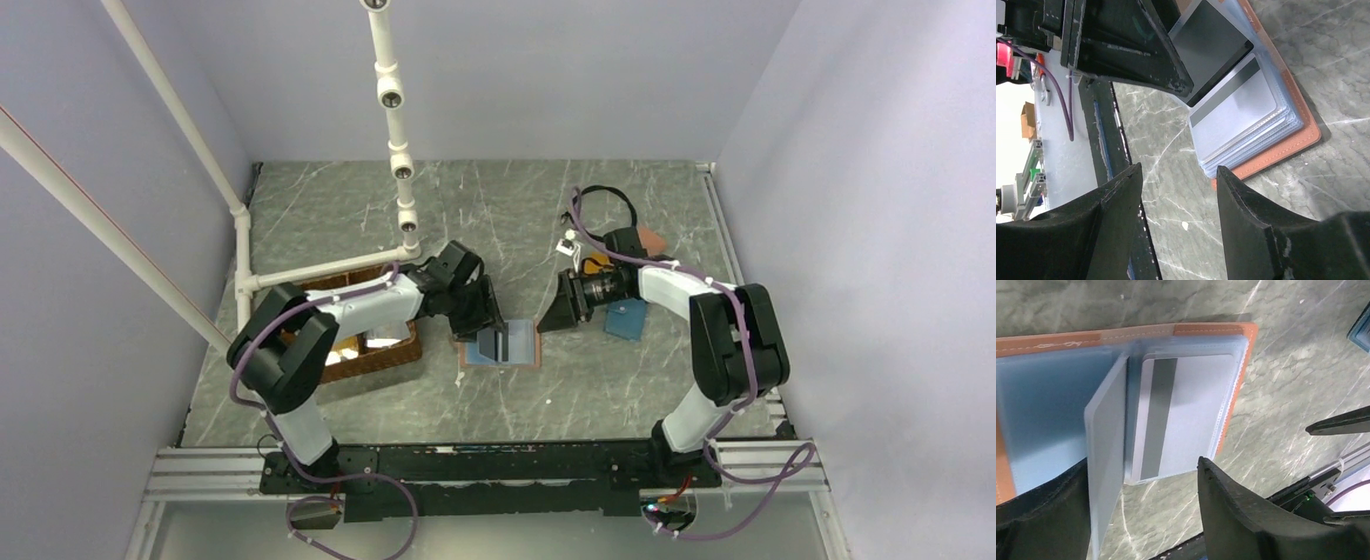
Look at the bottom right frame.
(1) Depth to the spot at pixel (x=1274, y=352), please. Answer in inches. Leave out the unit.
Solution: 9.0
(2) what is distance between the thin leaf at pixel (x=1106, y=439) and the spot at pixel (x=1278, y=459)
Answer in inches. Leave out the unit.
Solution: 10.4
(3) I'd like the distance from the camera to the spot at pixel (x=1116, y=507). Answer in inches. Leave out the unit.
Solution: 8.8
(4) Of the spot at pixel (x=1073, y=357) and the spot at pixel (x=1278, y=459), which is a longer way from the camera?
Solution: spot at pixel (x=1278, y=459)
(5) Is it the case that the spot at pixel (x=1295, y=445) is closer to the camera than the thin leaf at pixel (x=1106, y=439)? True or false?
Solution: false
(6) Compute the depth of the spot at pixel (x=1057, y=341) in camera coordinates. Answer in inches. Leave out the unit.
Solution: 5.0
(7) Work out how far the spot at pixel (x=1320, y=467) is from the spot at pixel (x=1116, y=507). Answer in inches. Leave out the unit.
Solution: 13.6
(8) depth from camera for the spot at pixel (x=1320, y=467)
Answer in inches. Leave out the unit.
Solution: 18.0
